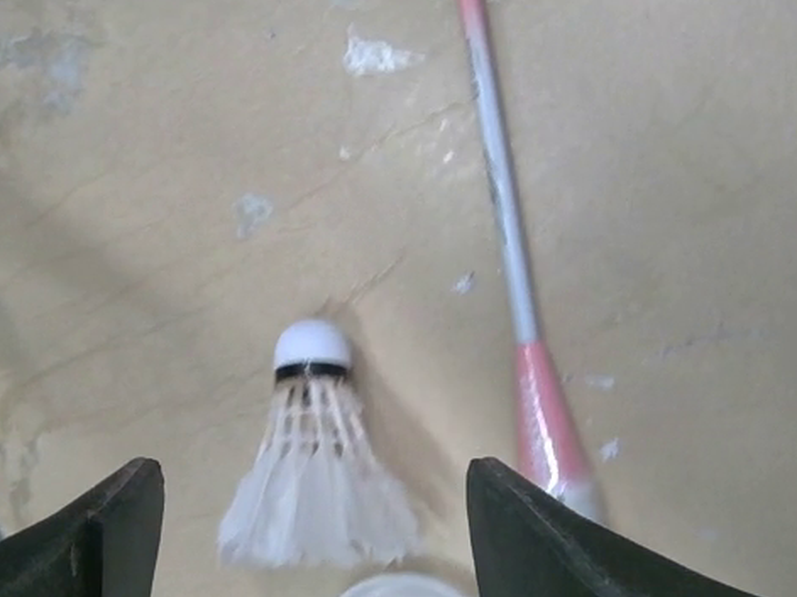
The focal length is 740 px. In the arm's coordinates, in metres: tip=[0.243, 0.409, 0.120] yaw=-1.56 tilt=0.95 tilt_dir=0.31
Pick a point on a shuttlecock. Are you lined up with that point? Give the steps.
Shuttlecock: at (320, 511)
Spot straight below the gripper: (441, 439)
Gap right in the picture: about -0.024 m
Gap up in the picture: about -0.020 m
Picture right, in the arm's axes = (cos(yaw), sin(yaw)) = (cos(-1.56), sin(-1.56)) = (0.011, -1.000)
Picture up, in the arm's axes = (-sin(yaw), cos(yaw)) = (1.000, 0.011)
Move = gap right * picture right + gap up * picture up = -0.024 * (0.011, -1.000) + (-0.020) * (1.000, 0.011) = (-0.020, 0.024) m
Target = tip + move = (0.243, 0.409) + (-0.020, 0.024) = (0.223, 0.433) m
Distance to move = sqrt((-0.020)^2 + 0.024^2) = 0.031 m
Lined up (within 0.02 m)? 0.031 >= 0.02, so no
